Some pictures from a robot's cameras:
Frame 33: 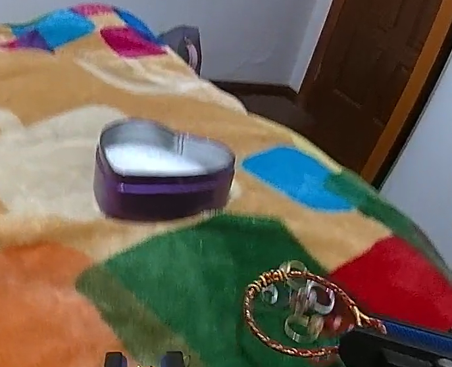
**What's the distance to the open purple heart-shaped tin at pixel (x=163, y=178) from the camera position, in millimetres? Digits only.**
244

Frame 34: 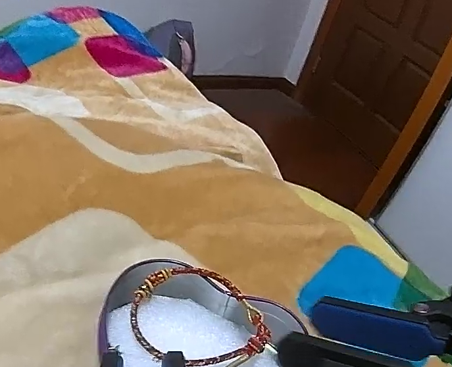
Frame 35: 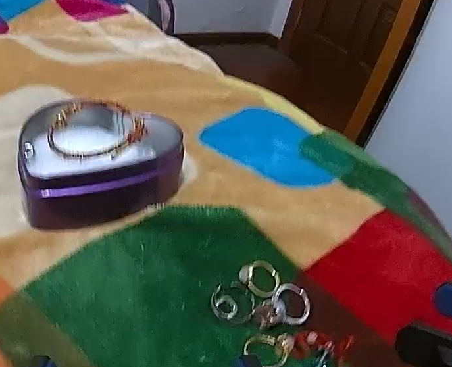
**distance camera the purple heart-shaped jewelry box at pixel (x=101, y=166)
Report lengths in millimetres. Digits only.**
206

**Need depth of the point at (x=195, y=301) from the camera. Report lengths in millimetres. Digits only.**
184

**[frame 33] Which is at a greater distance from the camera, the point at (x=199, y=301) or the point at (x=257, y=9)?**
point at (x=257, y=9)

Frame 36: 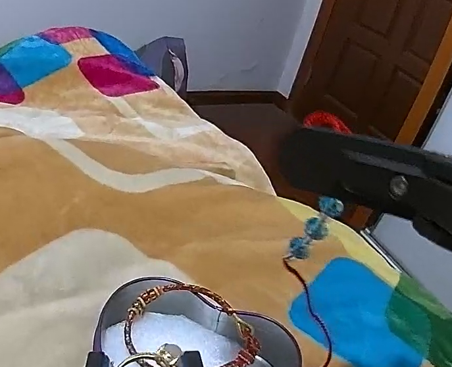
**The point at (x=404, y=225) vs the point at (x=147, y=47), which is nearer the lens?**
point at (x=404, y=225)

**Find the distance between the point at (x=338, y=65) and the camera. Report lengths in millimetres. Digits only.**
1956

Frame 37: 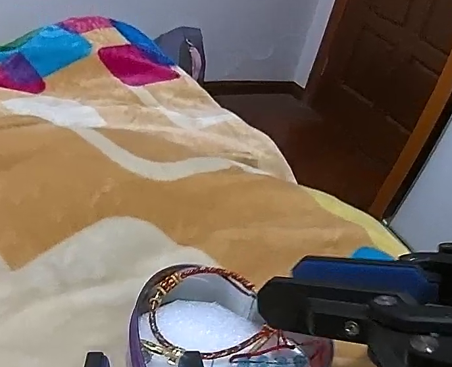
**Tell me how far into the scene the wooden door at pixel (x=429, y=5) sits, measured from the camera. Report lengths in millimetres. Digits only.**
1527

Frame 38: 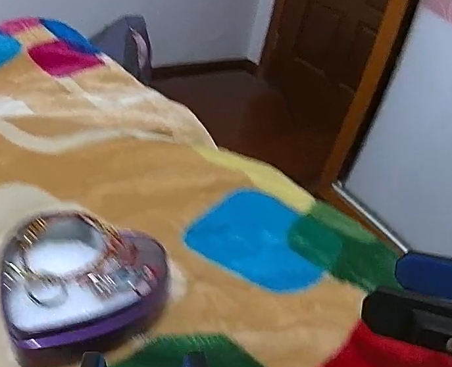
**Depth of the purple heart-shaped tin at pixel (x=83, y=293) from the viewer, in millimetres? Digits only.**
200

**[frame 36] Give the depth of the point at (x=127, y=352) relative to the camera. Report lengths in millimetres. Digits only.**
174

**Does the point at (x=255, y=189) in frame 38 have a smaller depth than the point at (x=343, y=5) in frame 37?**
Yes.

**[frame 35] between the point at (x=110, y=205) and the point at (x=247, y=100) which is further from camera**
point at (x=247, y=100)

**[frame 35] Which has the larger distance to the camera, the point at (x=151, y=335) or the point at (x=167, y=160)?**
point at (x=167, y=160)

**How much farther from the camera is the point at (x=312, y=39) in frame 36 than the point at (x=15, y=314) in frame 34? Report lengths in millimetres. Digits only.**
1871

